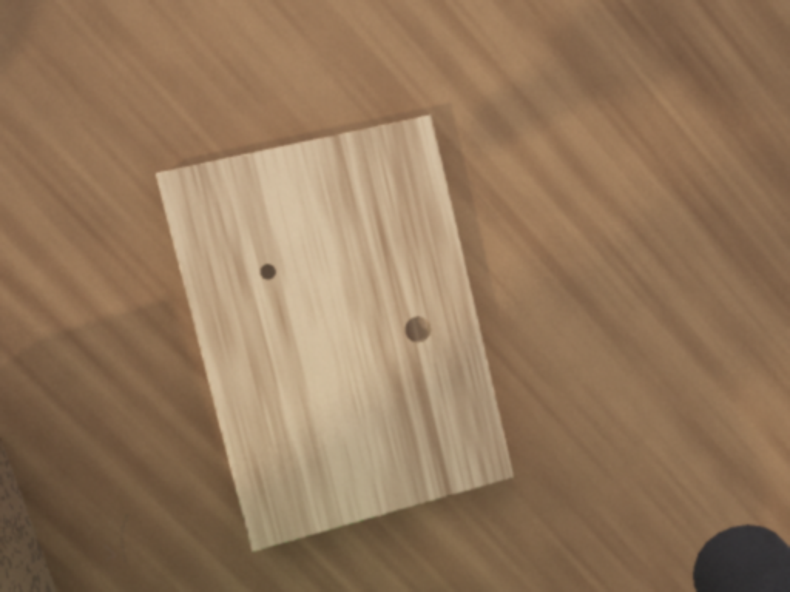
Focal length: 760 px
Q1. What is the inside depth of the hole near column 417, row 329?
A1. ~5 millimetres

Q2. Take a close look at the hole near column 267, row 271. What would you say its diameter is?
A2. ~5 millimetres

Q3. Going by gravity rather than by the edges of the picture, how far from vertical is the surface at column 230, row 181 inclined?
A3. ~90 degrees

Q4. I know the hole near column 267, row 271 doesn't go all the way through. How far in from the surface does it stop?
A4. ~4 millimetres

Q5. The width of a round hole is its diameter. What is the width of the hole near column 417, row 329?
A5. ~8 millimetres

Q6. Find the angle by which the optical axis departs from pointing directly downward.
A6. ~9 degrees

